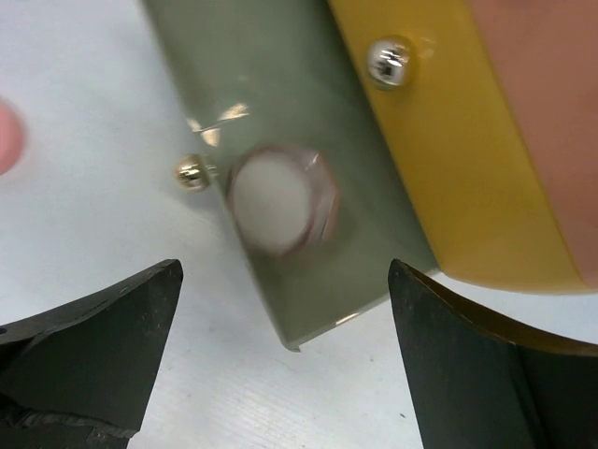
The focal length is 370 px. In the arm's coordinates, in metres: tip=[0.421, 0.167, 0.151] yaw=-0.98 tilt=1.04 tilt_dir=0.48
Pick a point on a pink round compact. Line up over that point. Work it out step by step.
Pink round compact: at (11, 126)
Where the gripper would land: (257, 274)
Gap right in the picture ≈ -0.165 m
Gap up in the picture ≈ 0.093 m
Picture right, in the arm's axes = (cos(yaw), sin(yaw)) = (cos(-0.98), sin(-0.98)) = (0.557, -0.830)
Picture up, in the arm's axes = (-sin(yaw), cos(yaw)) = (0.830, 0.557)
Move = gap right · picture right + gap up · picture up = -0.165 · (0.557, -0.830) + 0.093 · (0.830, 0.557) = (-0.015, 0.189) m
New position = tip + move = (0.421, 0.167) + (-0.015, 0.189) = (0.406, 0.356) m
Length of the move = √((-0.015)² + 0.189²) = 0.190 m
Lined up before moving (within 0.02 m)? 0.190 ≥ 0.02, so no
